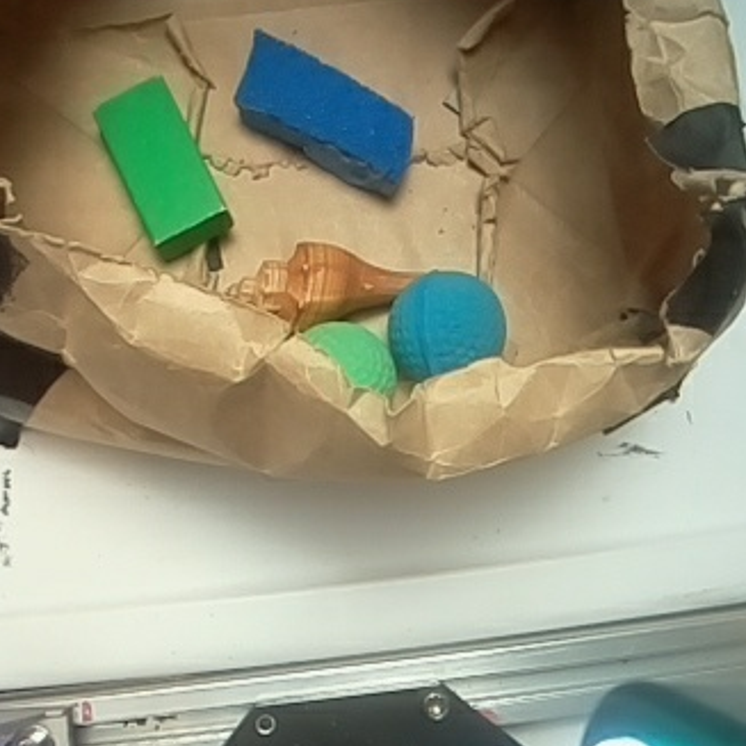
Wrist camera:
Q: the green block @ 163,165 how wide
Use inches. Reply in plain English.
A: About 1.1 inches, judging by the image.
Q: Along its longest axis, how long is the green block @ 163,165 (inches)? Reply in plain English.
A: About 2.5 inches, I think.
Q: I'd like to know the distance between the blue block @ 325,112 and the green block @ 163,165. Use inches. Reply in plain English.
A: It's about 2.4 inches.
